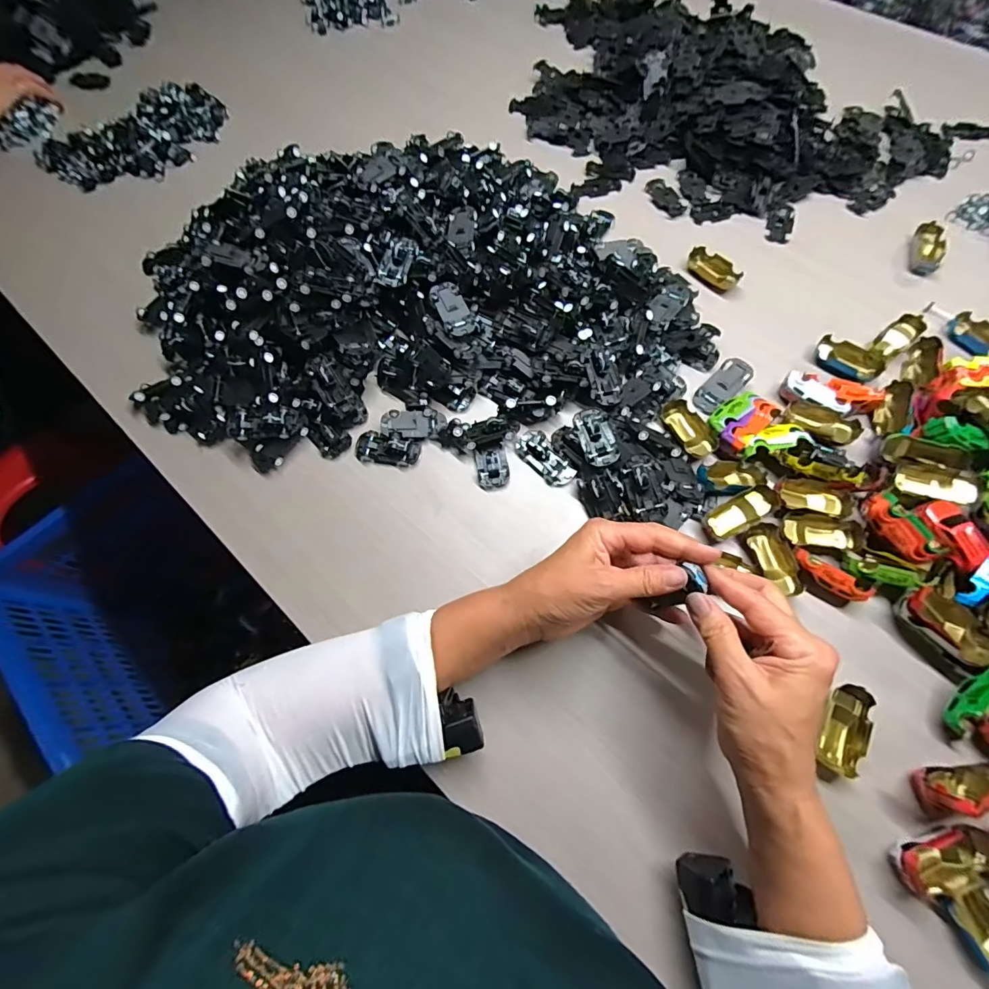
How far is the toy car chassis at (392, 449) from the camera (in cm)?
45.8
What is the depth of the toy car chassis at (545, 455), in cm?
44.8
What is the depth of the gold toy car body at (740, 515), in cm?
41.4
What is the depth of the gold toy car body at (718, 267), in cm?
52.8
